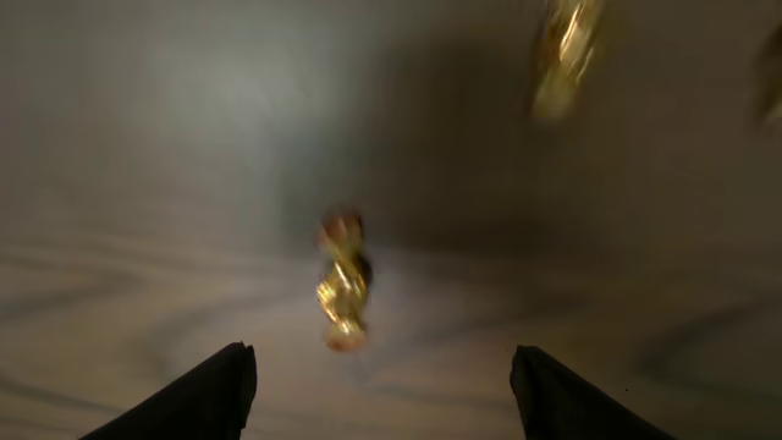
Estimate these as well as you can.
Compute the lateral displacement of the gold candy located at (341, 297) from the center of the fingertips.
Answer: left by 0.021 m
Does the TCP fall short of the gold candy located at (341, 297) after 0.09 m along its heading?
Answer: no
